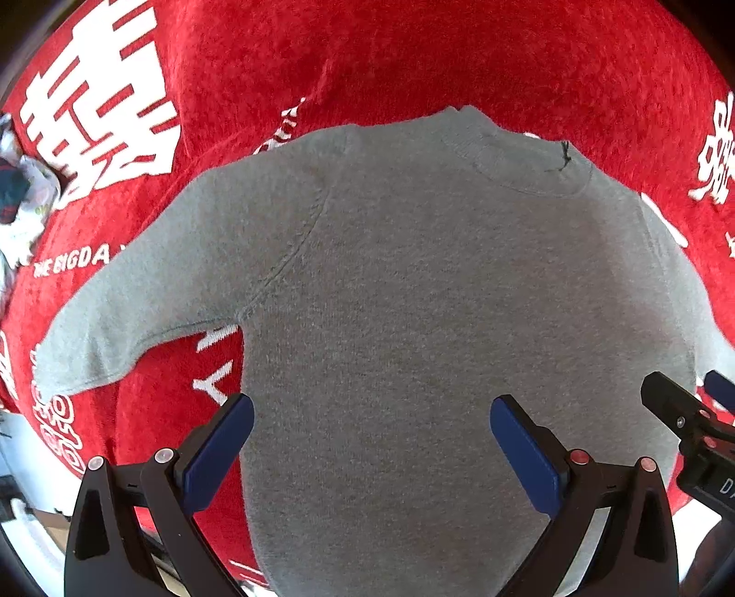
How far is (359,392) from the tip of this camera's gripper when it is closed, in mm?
34

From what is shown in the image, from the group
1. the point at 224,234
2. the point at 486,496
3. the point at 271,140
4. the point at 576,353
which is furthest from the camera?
the point at 271,140

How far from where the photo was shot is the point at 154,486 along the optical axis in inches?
1.87

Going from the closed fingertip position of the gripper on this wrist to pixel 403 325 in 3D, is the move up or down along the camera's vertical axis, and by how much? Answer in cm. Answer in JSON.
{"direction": "up", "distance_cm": 2.8}

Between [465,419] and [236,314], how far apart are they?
160 millimetres

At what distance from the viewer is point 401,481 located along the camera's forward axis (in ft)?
0.486

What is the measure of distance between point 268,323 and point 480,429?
0.484 ft

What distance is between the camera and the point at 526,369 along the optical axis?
0.532 feet

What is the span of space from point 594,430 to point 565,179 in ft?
0.723

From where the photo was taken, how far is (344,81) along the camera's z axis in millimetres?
192

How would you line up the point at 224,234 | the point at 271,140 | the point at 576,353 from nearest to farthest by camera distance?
1. the point at 576,353
2. the point at 224,234
3. the point at 271,140

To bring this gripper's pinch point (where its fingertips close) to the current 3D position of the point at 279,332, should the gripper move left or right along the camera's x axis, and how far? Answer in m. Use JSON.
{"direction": "left", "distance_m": 0.056}

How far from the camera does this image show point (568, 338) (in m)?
0.166

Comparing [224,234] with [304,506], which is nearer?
[304,506]

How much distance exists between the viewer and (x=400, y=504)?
0.144 m

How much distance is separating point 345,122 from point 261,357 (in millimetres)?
230

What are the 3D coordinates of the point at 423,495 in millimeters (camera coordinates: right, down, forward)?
(33, 111, 145)

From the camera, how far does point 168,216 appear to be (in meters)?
0.206

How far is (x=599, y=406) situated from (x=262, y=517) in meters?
0.251

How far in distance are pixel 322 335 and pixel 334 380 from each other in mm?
28

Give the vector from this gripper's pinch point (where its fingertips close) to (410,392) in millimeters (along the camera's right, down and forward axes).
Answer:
(25, 12, 31)

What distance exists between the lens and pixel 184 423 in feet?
0.562

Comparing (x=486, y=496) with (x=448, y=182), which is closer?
(x=486, y=496)

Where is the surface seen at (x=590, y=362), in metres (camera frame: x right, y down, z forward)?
(0.163, 0.036, 0.160)

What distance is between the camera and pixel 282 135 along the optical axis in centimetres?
23.2

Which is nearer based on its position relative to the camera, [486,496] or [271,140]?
[486,496]

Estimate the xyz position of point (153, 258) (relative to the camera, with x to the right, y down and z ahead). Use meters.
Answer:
(-0.200, -0.051, 0.203)
